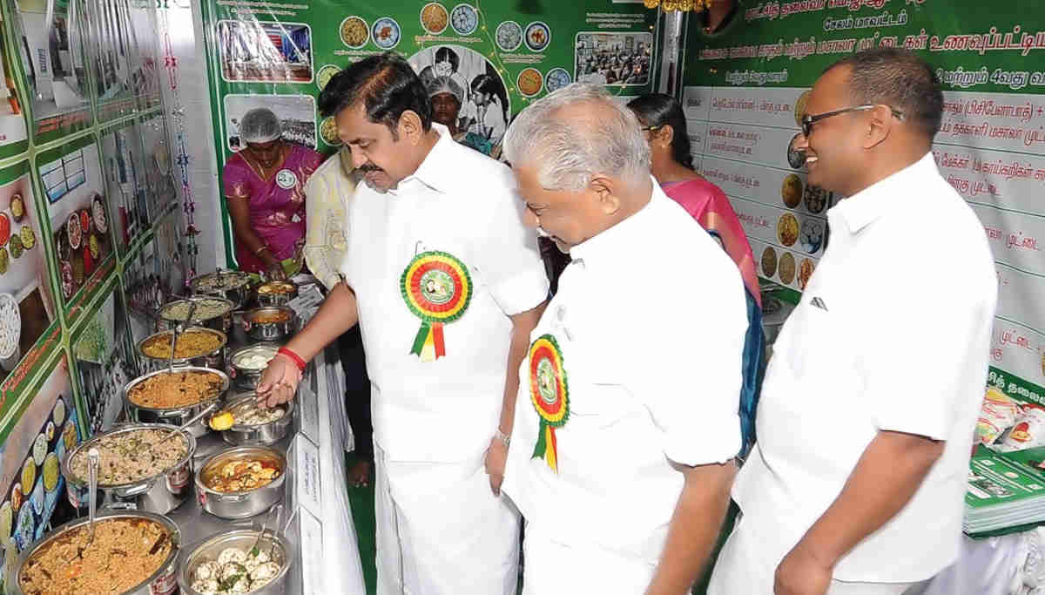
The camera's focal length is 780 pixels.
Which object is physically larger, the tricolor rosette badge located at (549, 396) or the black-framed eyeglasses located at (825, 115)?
tricolor rosette badge

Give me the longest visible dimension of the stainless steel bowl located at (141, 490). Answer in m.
0.21

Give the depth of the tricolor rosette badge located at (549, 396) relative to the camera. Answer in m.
1.18

